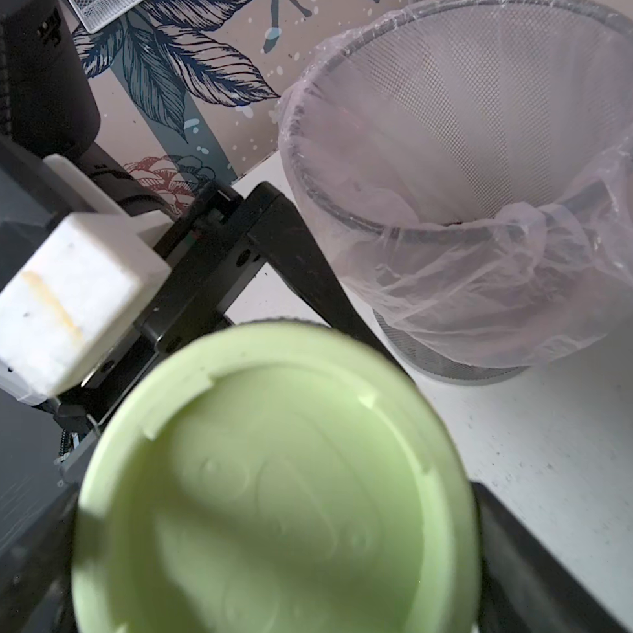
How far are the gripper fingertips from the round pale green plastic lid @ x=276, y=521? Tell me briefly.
Roughly 0.3 in.

